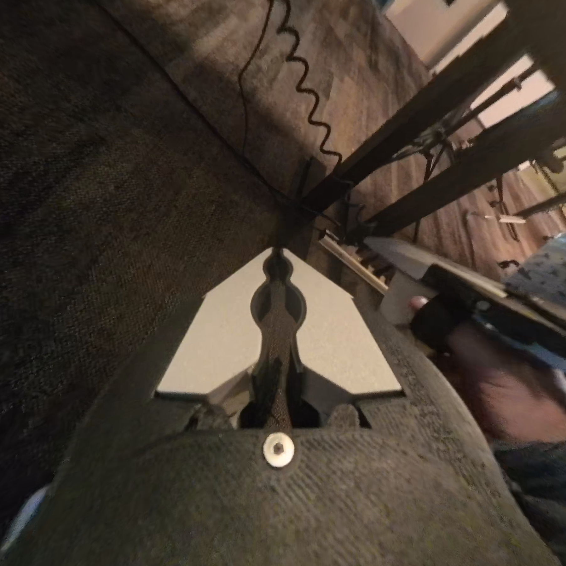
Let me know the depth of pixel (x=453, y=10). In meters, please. That's 2.923 meters.
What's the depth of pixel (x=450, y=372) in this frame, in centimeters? 17.3 centimeters or so.
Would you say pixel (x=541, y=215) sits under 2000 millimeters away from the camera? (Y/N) N.
